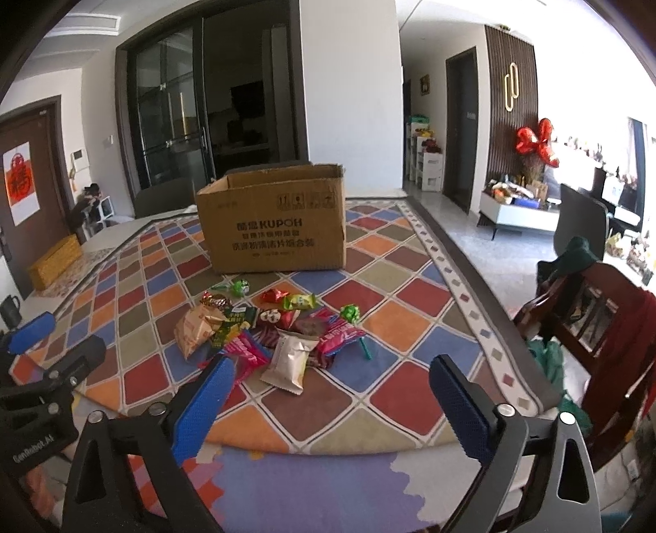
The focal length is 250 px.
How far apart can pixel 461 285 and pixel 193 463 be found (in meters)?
0.413

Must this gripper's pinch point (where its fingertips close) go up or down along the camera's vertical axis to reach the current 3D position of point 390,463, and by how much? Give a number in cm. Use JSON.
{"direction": "down", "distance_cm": 11.2}

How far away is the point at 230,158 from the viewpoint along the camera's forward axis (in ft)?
10.198

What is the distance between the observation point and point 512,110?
1563 millimetres

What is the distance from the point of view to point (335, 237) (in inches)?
14.46

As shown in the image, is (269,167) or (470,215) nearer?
(269,167)

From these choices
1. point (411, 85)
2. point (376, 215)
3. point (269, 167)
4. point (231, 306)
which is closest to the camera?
point (231, 306)

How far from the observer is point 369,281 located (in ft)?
1.250

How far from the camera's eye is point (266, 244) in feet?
1.232

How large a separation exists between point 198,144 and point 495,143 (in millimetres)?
2634

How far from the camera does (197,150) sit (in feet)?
4.864

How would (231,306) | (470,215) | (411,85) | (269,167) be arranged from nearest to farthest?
(231,306) → (269,167) → (470,215) → (411,85)

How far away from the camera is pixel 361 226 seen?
0.549 m

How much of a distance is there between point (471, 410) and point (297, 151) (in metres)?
1.645

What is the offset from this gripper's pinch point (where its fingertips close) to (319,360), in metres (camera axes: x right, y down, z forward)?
(-0.013, 0.043, 0.123)

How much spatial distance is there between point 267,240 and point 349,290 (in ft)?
0.470

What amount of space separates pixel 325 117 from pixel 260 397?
1.518 meters

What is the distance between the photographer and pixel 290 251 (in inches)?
15.10

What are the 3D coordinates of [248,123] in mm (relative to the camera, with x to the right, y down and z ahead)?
(-1208, -2315, 3010)

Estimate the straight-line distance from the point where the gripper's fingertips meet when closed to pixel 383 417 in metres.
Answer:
0.117

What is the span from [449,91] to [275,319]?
12.193 feet

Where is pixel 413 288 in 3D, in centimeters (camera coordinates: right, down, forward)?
(12.0, 0.8, 36.0)

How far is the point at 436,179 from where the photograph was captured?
10.670 ft

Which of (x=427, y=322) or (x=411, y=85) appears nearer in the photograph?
(x=427, y=322)

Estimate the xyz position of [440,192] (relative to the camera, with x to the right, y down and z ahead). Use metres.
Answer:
(1.609, -1.326, 3.341)

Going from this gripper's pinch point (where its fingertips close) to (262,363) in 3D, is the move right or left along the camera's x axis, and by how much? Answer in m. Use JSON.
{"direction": "left", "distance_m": 0.071}

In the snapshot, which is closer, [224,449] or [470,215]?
[224,449]
